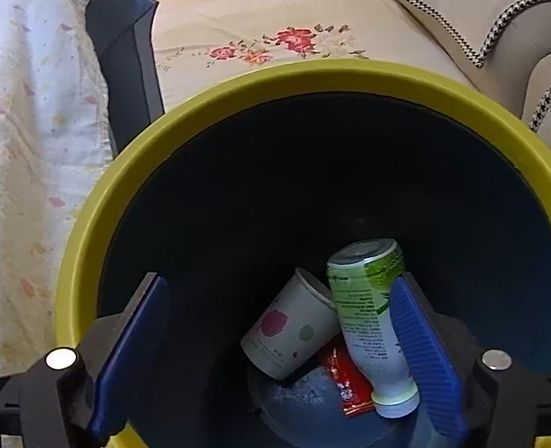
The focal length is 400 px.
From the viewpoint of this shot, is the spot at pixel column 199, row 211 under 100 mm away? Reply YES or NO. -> NO.
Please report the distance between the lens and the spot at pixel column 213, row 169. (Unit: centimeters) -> 22.4 cm.
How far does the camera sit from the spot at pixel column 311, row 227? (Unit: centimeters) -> 28.5 cm.
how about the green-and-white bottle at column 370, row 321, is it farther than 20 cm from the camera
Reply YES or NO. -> YES.
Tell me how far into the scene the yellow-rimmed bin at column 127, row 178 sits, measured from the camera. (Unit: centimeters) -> 18.6 cm.
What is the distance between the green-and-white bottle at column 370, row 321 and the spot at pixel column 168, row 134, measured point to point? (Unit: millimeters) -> 183 mm.
